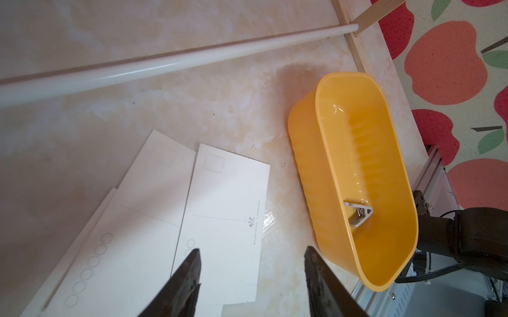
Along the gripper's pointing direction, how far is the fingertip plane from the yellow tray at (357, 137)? Looks like 224 mm.
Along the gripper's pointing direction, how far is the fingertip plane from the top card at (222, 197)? Looks like 92 mm.
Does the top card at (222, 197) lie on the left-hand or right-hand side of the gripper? The top card at (222, 197)? left.
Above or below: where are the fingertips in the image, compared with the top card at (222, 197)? The fingertips appear below the top card at (222, 197) in the image.
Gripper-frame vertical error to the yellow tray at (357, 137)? Move 24 mm down.
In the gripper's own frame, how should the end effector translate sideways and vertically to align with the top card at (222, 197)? You'd move 31 mm left and 38 mm down.
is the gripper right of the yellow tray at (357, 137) nope
